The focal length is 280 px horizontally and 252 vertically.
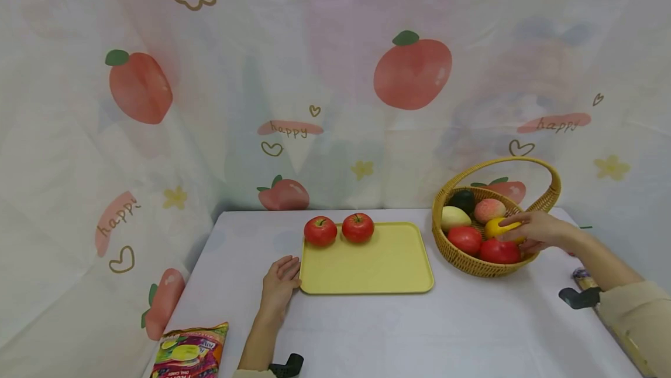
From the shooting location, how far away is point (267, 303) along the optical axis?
53.9 centimetres

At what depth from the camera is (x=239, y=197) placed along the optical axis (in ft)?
2.767

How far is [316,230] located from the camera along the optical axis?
697 mm

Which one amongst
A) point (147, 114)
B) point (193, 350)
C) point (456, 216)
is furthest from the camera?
point (456, 216)

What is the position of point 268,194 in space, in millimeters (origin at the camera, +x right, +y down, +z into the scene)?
(-197, 17, 826)

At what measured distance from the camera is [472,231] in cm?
65.4

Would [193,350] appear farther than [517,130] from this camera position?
No

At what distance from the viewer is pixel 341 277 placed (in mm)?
651

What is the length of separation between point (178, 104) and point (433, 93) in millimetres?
567

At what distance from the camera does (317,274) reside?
0.658 meters

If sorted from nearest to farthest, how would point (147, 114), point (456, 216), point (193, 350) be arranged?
point (193, 350) < point (147, 114) < point (456, 216)

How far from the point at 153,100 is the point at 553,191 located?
878 millimetres

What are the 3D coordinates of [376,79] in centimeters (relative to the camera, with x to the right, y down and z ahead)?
(8.2, -24.1, 56.6)

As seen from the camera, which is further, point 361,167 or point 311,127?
point 361,167

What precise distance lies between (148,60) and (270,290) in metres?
0.575

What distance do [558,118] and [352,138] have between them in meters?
0.446

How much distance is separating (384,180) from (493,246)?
302 millimetres

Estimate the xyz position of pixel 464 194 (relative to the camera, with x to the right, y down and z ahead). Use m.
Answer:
(0.343, 0.016, 0.749)

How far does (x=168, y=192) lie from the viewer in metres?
0.653

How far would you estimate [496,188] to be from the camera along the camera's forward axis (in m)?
0.766

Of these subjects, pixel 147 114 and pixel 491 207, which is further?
pixel 491 207

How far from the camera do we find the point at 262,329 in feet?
1.643

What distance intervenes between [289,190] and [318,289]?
32.0 centimetres
